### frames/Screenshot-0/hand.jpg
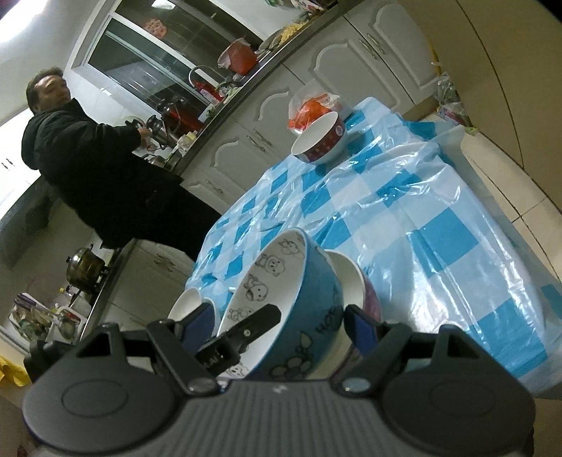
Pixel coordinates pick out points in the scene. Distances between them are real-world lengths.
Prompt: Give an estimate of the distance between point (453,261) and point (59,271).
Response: Straight line: 178.0 cm.

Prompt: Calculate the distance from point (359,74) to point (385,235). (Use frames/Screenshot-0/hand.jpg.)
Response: roughly 105.0 cm

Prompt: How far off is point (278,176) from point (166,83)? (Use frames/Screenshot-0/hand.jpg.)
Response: ~162.8 cm

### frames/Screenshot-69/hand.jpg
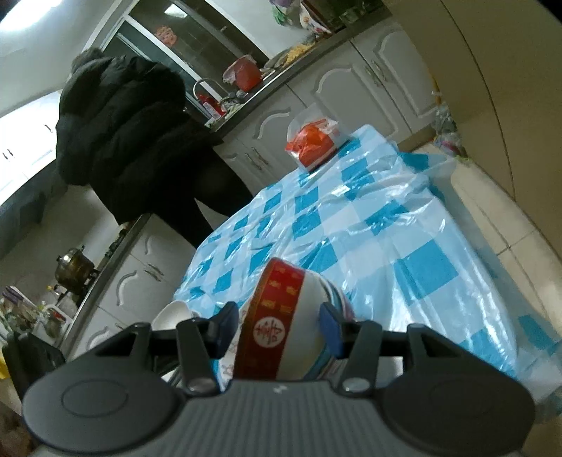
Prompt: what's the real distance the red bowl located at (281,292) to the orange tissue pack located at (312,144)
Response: ~41.6 cm

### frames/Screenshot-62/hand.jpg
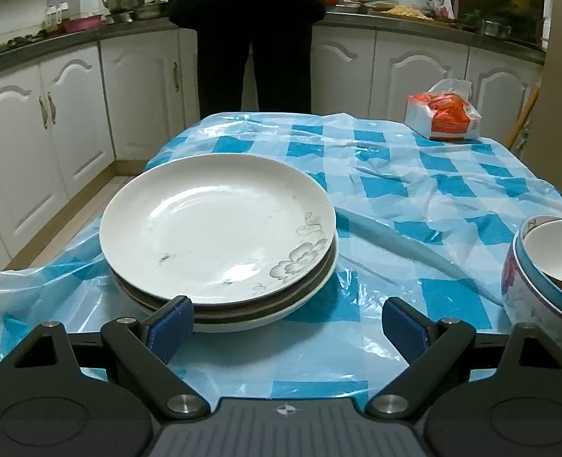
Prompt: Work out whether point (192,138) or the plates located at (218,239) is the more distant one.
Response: Point (192,138) is deeper.

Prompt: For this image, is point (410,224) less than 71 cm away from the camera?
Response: Yes

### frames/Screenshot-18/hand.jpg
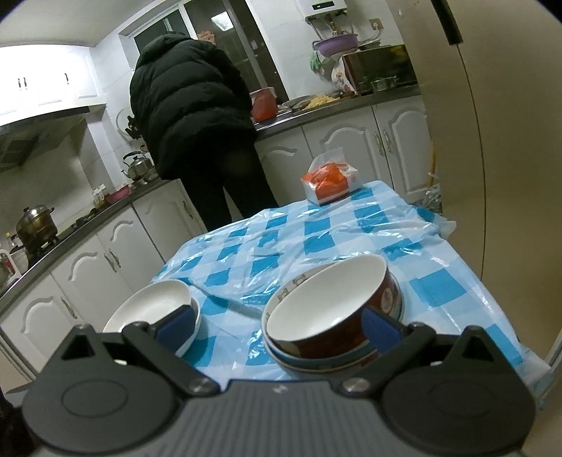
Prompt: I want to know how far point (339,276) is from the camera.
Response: I'd say 23.0 cm.

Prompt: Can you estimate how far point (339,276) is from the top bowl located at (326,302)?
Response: Around 2.6 cm, point to point.

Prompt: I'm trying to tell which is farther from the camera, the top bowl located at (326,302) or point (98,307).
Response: Point (98,307).

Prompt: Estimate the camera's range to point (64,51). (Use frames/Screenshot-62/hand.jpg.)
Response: Roughly 95.0 cm from the viewpoint.

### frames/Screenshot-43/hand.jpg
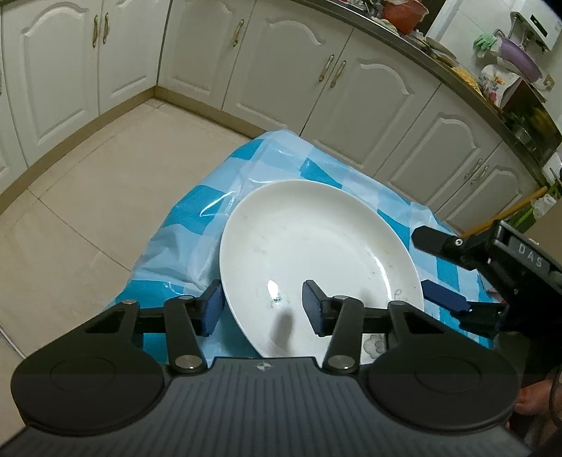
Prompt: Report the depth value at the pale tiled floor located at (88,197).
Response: I'd say 69.4 cm.

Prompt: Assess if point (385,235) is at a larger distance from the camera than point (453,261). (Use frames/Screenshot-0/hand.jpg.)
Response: Yes

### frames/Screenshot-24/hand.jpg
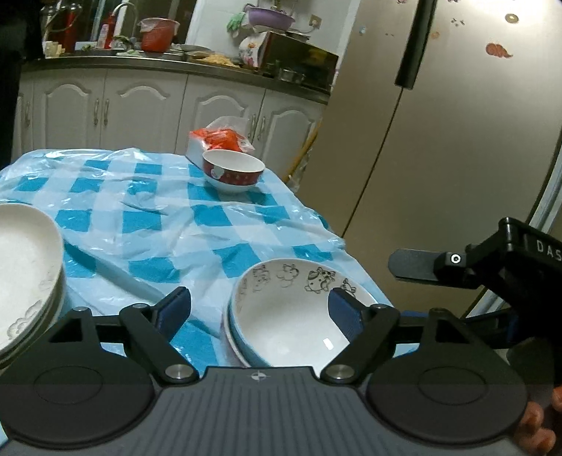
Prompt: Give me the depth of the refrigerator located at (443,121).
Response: The depth is 52.7 cm.

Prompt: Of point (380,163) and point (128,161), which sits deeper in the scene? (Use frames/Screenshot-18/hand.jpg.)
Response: It's point (128,161).

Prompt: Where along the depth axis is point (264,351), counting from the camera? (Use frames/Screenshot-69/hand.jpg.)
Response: 11.7 cm, roughly.

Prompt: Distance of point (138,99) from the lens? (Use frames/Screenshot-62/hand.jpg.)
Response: I'd estimate 127.3 cm.

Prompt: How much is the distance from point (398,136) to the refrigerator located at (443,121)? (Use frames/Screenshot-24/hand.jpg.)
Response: They're about 14.6 cm apart.

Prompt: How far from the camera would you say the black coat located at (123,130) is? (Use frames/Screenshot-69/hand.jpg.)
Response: It's roughly 70.0 cm from the lens.

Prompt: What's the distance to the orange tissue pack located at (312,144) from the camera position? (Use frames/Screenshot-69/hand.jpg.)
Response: I'd say 47.6 cm.

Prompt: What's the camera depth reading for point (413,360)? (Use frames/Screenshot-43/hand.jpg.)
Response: I'd estimate 5.3 cm.

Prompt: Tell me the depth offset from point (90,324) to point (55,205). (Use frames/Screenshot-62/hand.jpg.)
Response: by 89.3 cm

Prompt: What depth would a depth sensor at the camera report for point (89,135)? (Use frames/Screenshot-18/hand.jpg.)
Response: Roughly 134.8 cm.

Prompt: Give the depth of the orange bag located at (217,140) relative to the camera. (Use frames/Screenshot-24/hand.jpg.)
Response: Roughly 47.6 cm from the viewpoint.

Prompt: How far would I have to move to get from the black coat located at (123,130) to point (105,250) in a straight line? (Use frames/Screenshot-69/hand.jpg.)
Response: Just about 113.3 cm.

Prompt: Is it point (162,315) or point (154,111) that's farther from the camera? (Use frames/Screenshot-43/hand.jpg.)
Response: It would be point (154,111).

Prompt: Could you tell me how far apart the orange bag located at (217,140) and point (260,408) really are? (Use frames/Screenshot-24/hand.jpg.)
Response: Looks like 48.5 cm.

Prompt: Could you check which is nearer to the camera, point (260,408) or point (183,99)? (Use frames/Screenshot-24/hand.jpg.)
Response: Going with point (260,408).

